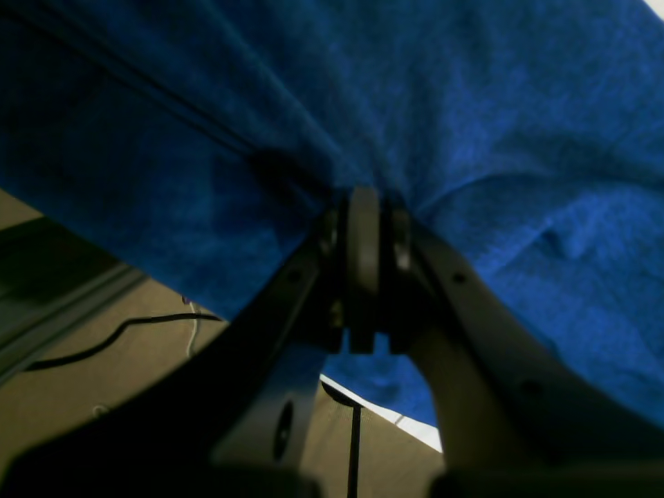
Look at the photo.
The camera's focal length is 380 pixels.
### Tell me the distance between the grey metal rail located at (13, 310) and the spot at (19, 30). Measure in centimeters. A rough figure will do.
Roughly 14 cm in a straight line.

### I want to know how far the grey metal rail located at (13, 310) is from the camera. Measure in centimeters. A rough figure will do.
21 cm from the camera.

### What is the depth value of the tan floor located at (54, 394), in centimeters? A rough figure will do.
Depth: 118 cm.

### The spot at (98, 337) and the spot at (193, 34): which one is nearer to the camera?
The spot at (193, 34) is nearer.

